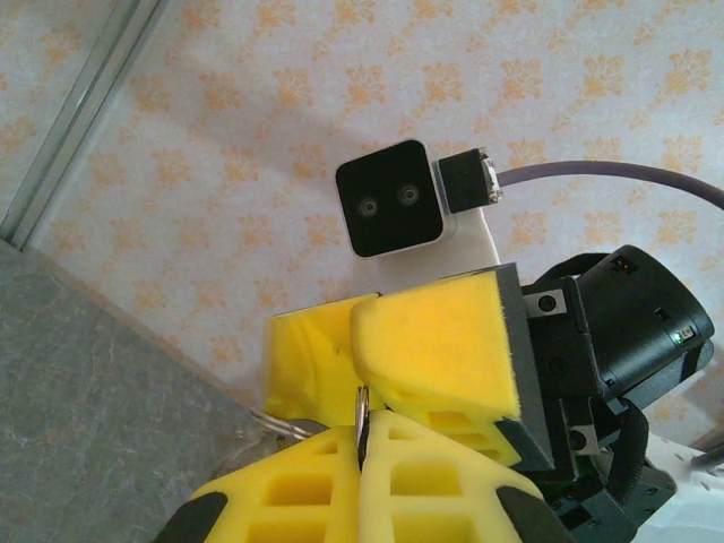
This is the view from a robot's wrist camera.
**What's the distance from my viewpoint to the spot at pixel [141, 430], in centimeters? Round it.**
52 centimeters

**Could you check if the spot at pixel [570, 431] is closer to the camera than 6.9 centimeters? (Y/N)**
N

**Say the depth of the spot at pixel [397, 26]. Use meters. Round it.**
0.53 meters

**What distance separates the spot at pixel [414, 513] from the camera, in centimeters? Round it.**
6 centimeters

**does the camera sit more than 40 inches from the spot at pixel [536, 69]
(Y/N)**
N

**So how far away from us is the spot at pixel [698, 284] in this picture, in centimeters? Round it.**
60 centimeters

